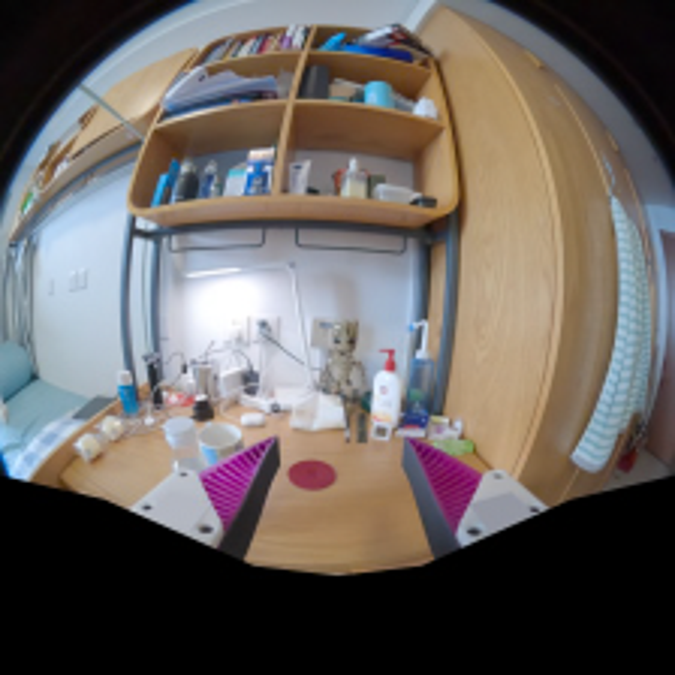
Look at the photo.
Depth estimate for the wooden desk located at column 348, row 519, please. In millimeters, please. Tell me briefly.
Maybe 330 millimeters.
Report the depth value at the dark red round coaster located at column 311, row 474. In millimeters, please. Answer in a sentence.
I'd estimate 439 millimeters.
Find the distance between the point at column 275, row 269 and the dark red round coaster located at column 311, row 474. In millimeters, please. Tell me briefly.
Best guess: 581 millimeters.
